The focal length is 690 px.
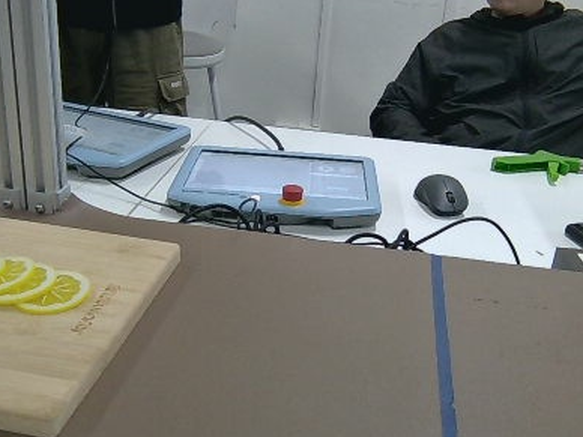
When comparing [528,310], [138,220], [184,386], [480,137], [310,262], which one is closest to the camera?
[184,386]

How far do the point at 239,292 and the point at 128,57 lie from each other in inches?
48.10

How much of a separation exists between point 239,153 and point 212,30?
1371mm

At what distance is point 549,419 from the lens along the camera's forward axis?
0.464 meters

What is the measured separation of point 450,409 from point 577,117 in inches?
50.58

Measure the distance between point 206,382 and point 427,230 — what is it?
565 mm

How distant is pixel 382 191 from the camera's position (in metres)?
1.095

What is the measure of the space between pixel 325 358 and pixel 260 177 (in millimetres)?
559

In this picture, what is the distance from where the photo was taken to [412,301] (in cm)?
59.2

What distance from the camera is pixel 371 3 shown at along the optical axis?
2.452 m

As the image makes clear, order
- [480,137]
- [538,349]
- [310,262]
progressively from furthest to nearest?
[480,137], [310,262], [538,349]

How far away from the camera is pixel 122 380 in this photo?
0.470m

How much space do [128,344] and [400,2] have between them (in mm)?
2169

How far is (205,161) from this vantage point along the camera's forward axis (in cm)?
107.9

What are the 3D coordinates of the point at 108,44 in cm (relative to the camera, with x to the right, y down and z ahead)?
(-43.1, -41.2, 165.0)

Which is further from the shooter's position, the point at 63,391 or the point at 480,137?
the point at 480,137

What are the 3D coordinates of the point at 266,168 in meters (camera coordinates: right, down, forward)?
(-0.038, -0.077, 1.072)

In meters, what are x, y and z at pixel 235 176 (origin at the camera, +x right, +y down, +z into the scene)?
(-0.084, -0.063, 1.033)

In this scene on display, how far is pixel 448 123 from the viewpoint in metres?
1.642

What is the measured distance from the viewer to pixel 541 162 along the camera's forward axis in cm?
123.8

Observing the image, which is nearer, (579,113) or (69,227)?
(69,227)

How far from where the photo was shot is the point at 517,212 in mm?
1060

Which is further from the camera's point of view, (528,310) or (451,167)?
(451,167)
